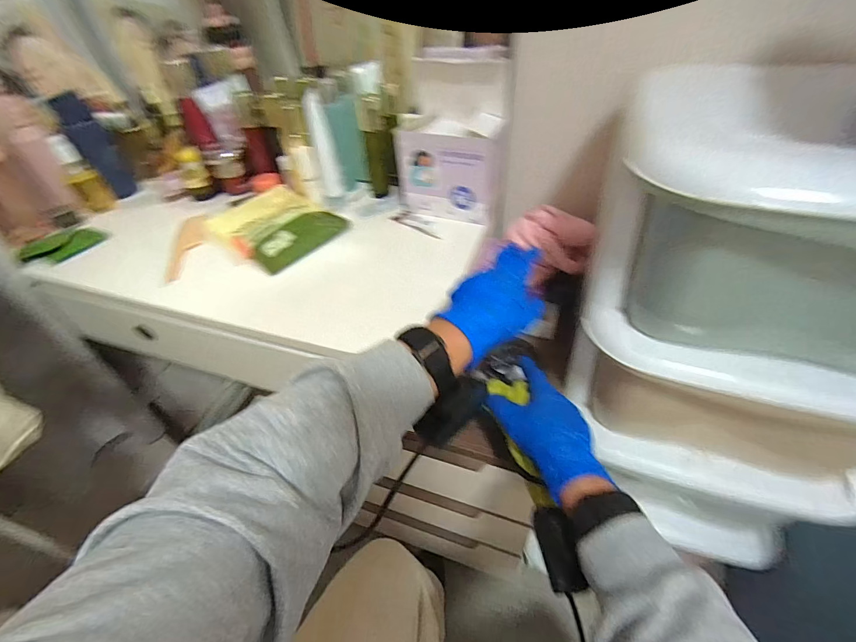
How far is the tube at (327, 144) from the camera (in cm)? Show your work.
Edges: (308, 89), (337, 198)
True size ≈ 18.2 cm
Size in the image = √((337 − 308)² + (198 − 89)²) = 113 px
Focal length ≈ 380 px
Distance = focal length × true size / size in the image = 380 × 18.2 / 113 = 61.2 cm
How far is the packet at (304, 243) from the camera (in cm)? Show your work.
Edges: (257, 264), (338, 215)
True size ≈ 14.6 cm
Size in the image = √((338 − 257)² + (264 − 215)²) = 95 px
Distance = focal length × true size / size in the image = 380 × 14.6 / 95 = 58.4 cm
